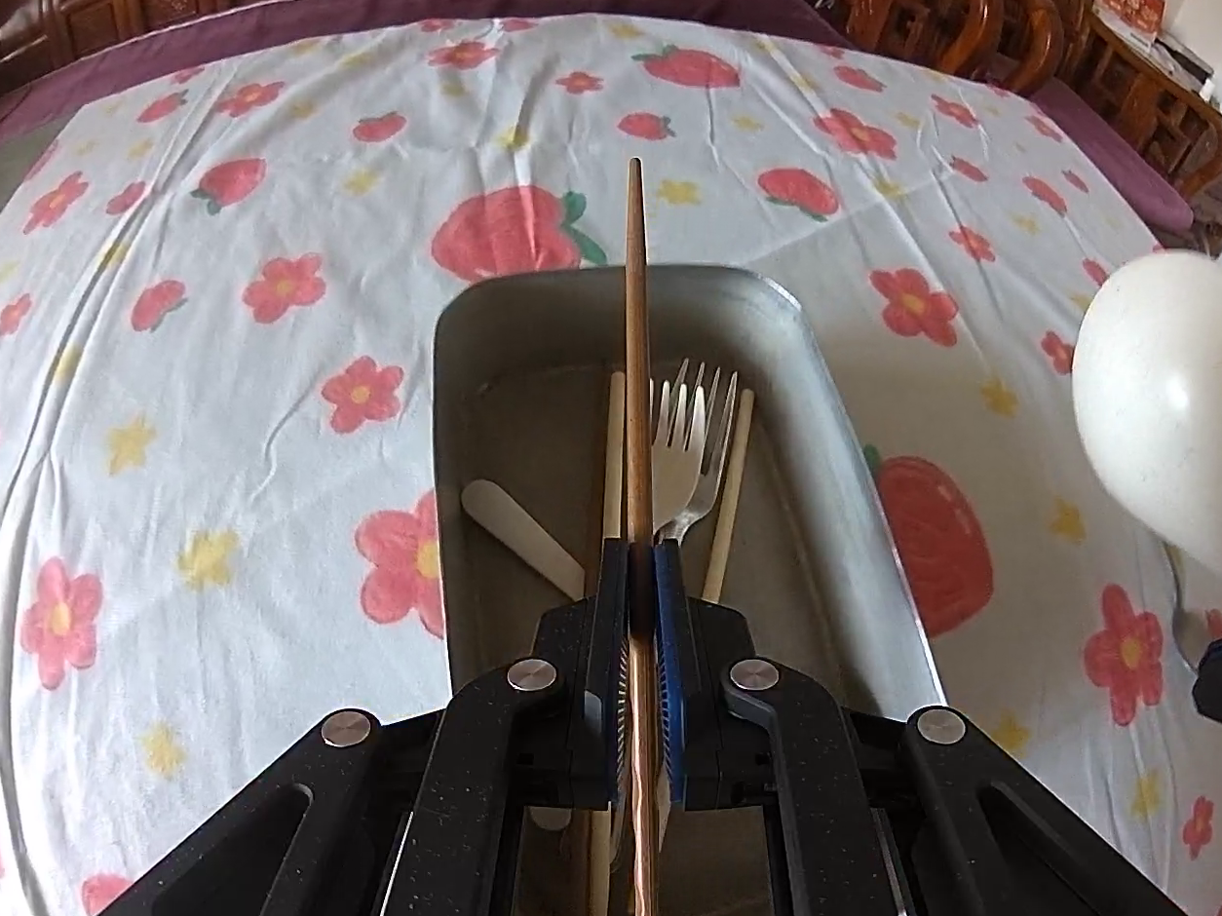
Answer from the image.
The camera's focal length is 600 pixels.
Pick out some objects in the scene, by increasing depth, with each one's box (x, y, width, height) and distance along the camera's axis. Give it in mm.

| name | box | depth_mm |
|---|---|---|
| silver fork | [651, 361, 55, 173] | 205 |
| silver fork | [659, 365, 79, 176] | 223 |

